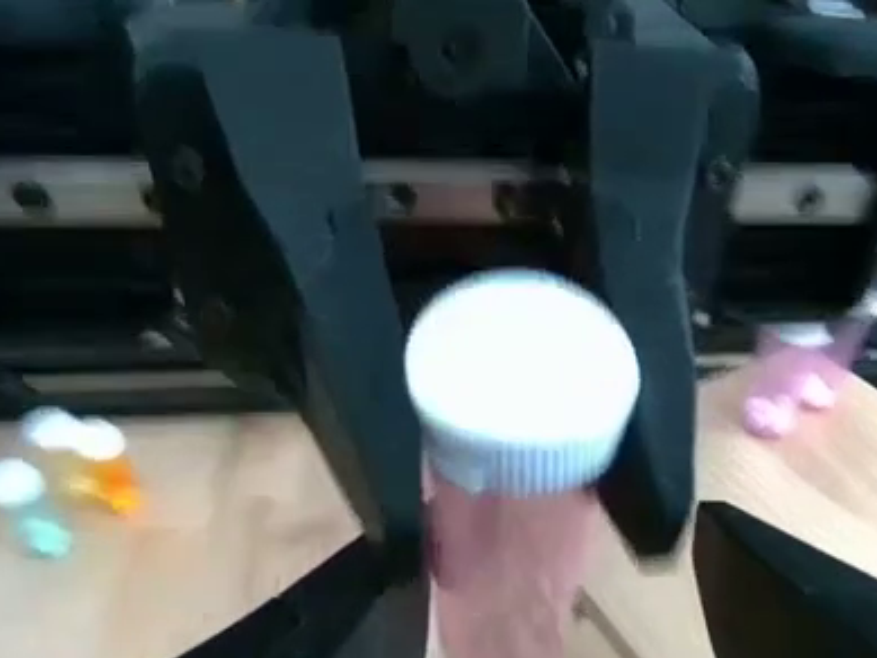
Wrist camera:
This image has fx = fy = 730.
If the gripper traveled in a straight line from the camera to each object, which trip would be longer, the pink medicine bottle located at (524, 381) or the yellow bottle located at (109, 469)?
the yellow bottle
Which appears later when sweeping across the photo from left to right, the pink medicine bottle located at (524, 381) or the yellow bottle located at (109, 469)?
the pink medicine bottle
Adding atmospheric haze in post, where far objects fade toward gray, which of the yellow bottle located at (109, 469) or the pink medicine bottle located at (524, 381) would fade more toward gray?
the yellow bottle
If the yellow bottle located at (109, 469) were pushed toward the left edge of the photo, would it get horizontally farther from the pink medicine bottle located at (524, 381)?
yes
